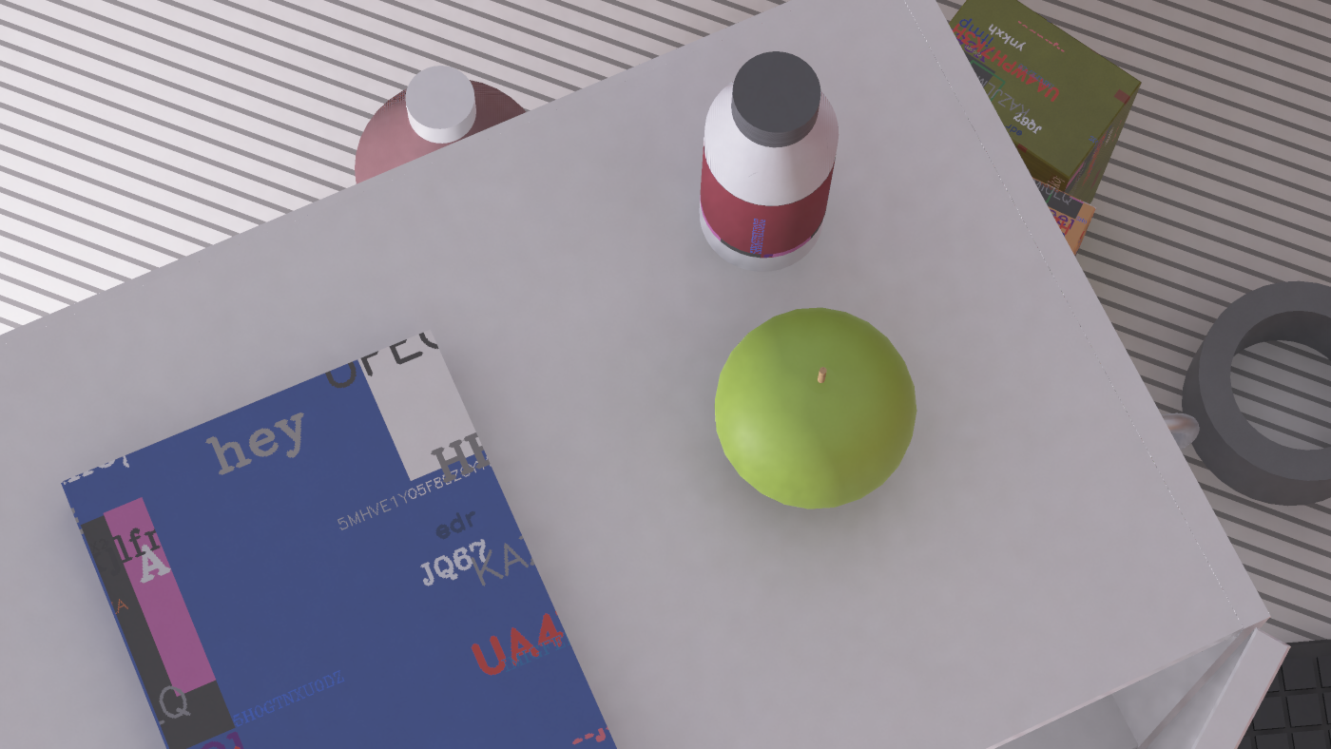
Prompt: distance from camera to the bottle at (767, 163)?
[a] 99.5 centimetres
[b] 211.1 centimetres
[c] 145.0 centimetres
Response: [a] 99.5 centimetres

Prompt: please estimate depth for pixel (845, 3)
[a] 224.0 centimetres
[b] 111.5 centimetres
Response: [b] 111.5 centimetres

Prompt: Which is farther away in this picture, pixel (1313, 690) or pixel (995, 573)?
[a] pixel (1313, 690)
[b] pixel (995, 573)
Response: [a] pixel (1313, 690)

